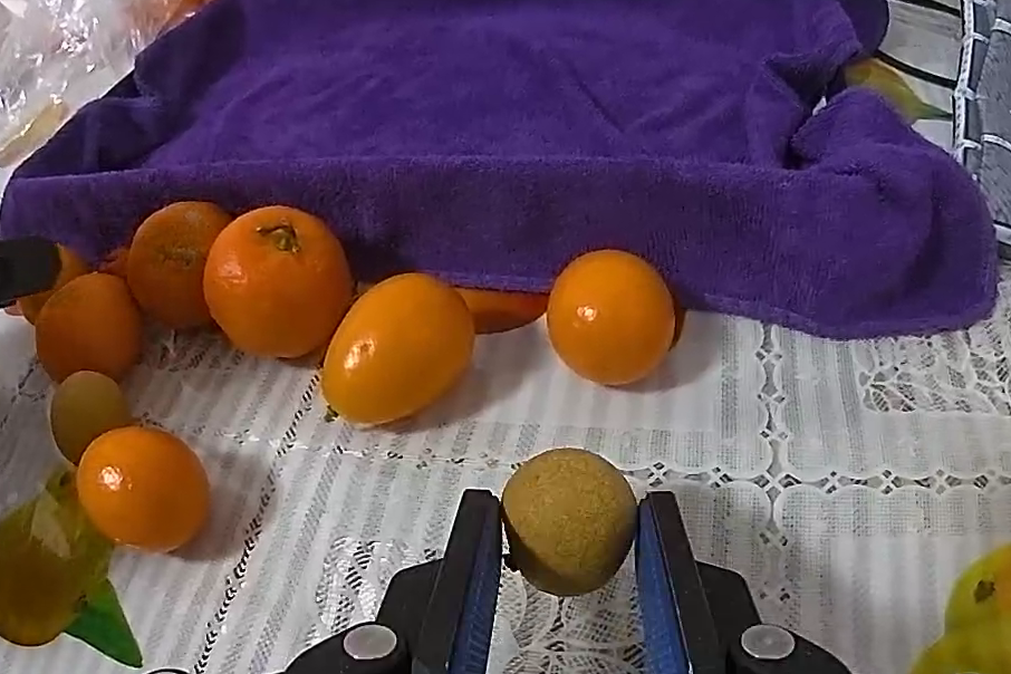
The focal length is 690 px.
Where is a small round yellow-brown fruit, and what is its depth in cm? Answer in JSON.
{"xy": [569, 521], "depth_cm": 11.2}
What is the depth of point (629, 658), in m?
0.126
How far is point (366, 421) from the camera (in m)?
0.160
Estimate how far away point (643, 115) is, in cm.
24.6
